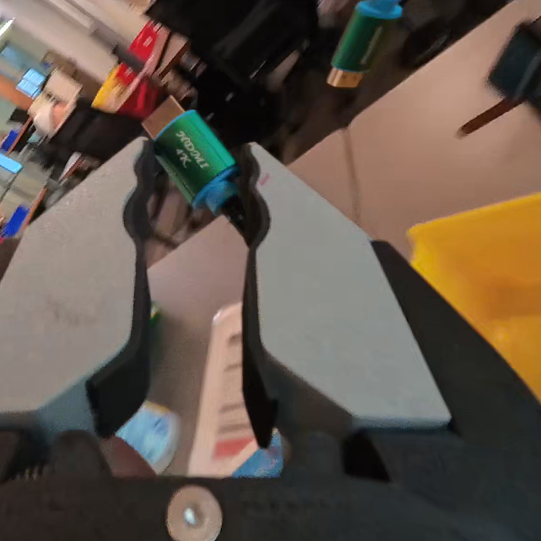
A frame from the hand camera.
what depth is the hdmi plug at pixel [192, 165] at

13.8cm

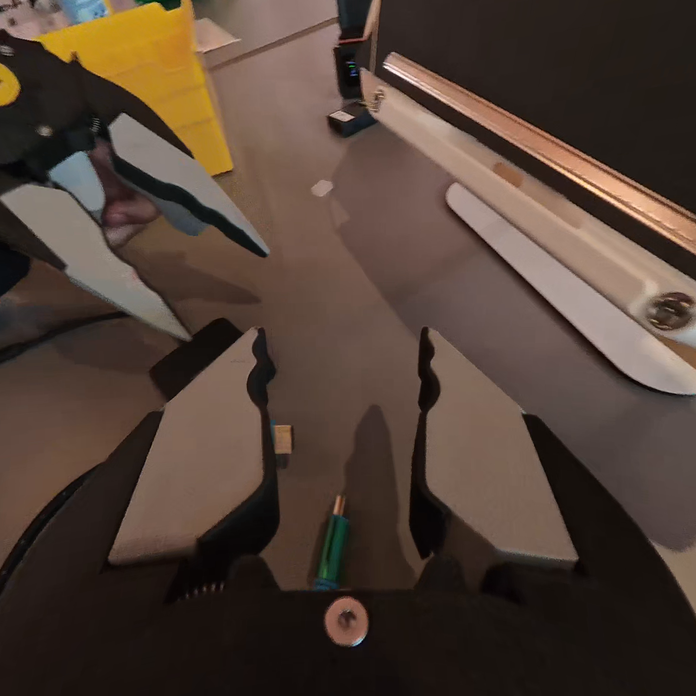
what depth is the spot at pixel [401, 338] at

23.7cm

